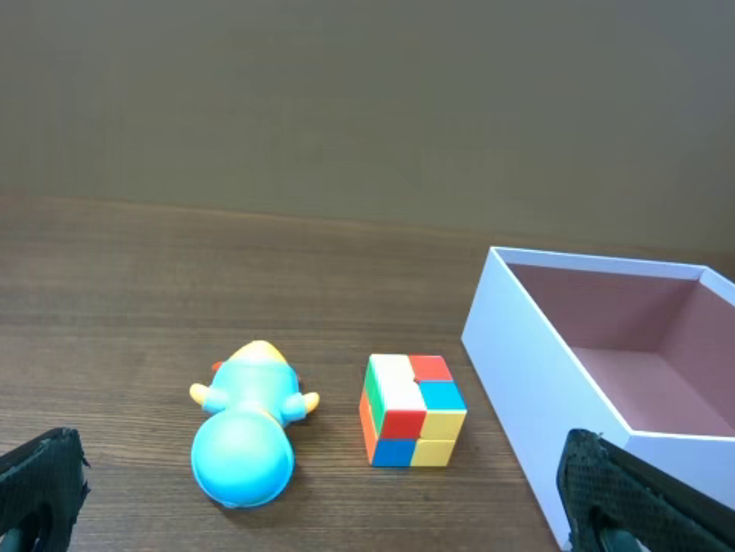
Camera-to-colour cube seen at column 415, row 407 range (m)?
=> ~0.285 m
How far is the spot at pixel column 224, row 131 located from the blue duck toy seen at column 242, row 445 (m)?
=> ~0.415 m
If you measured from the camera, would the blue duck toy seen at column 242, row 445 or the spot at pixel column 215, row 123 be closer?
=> the blue duck toy seen at column 242, row 445
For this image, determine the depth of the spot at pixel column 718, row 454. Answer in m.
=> ~0.243 m
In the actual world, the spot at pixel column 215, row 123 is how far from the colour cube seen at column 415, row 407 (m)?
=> ~0.417 m
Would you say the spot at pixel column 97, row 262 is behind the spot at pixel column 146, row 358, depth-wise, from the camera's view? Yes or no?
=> yes
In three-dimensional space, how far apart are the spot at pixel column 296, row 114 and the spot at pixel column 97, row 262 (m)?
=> ~0.268 m
